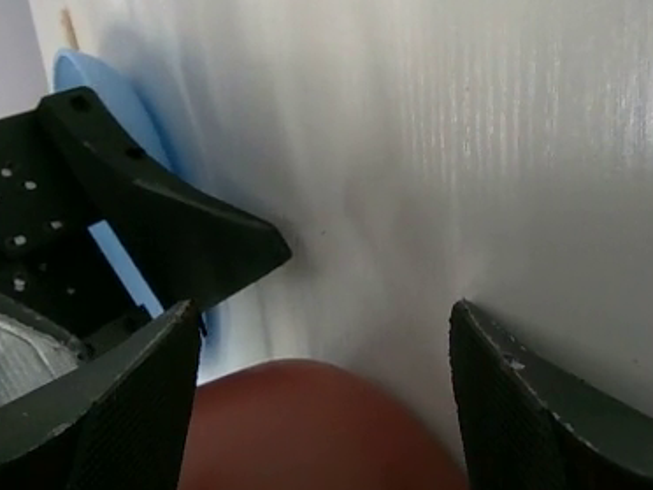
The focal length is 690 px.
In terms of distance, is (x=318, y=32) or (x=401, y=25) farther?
(x=318, y=32)

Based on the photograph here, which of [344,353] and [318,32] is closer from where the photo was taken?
[318,32]

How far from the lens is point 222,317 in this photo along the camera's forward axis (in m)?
0.317

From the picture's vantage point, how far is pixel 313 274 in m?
0.212

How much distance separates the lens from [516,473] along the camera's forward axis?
0.097 m

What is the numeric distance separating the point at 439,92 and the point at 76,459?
0.092 m

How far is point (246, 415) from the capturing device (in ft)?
0.548

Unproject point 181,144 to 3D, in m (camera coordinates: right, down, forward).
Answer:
(-0.063, -0.044, 0.299)

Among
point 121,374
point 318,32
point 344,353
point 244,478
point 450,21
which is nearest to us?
point 121,374

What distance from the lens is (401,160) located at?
0.152m

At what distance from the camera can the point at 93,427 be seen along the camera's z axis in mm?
84

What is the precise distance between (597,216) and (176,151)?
0.231m

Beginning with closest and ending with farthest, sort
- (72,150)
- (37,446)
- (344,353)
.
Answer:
(37,446), (344,353), (72,150)

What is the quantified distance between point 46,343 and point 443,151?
0.100 m

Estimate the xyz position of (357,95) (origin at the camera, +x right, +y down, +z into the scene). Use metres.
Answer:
(0.007, -0.035, 0.160)

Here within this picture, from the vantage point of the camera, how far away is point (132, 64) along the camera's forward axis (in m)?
0.335

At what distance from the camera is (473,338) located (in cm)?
12.7

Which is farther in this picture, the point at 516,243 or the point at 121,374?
the point at 516,243

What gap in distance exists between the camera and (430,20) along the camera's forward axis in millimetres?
129

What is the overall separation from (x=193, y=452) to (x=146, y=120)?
0.198 meters

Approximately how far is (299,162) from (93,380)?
11.2 centimetres

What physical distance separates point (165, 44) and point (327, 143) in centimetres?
13.3

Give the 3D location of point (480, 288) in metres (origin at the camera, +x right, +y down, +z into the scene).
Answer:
(0.031, 0.009, 0.140)
